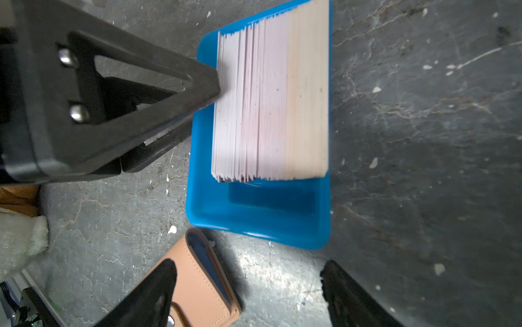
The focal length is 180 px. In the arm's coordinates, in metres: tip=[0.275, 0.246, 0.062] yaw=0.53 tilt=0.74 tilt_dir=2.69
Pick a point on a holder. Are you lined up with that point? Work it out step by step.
Holder: pixel (197, 282)
Spot straight below the gripper: (283, 243)
Offset right in the picture ~ -0.065 m
Offset up in the picture ~ -0.032 m
Picture right, in the arm's axes = (cos(yaw), sin(yaw)) = (cos(0.53), sin(0.53)) = (0.863, 0.506)
Picture up, in the arm's axes = (-sin(yaw), cos(yaw)) = (-0.506, 0.863)
Move = offset right * picture right + offset up * picture up = -0.065 * (0.863, 0.506) + (-0.032) * (-0.506, 0.863) = (-0.040, -0.061) m
New position = tip + move = (0.275, 0.246) + (-0.040, -0.061) = (0.235, 0.185) m
Length of the move = sqrt((-0.040)**2 + (-0.061)**2) = 0.073 m
Lined up (within 0.02 m)? 0.073 >= 0.02, so no
